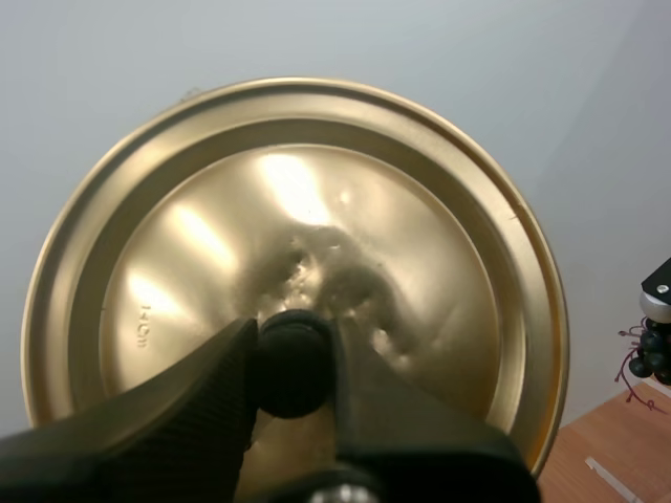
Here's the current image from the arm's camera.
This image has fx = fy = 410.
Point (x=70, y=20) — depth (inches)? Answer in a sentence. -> The distance between the lens and point (x=70, y=20) is 13.4 inches.
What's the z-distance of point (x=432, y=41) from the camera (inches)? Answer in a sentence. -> The distance between the lens and point (x=432, y=41) is 16.7 inches.
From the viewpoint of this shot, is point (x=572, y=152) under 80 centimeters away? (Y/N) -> Y
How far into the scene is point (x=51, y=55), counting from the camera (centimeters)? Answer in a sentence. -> Measured from the camera, point (x=51, y=55) is 34.4 centimeters away.
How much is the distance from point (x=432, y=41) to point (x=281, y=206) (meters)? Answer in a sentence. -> A straight line from point (x=432, y=41) to point (x=281, y=206) would be 0.357 meters long.
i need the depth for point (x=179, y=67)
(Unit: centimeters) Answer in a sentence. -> Seen from the camera, point (x=179, y=67) lies at a depth of 37.0 centimeters.
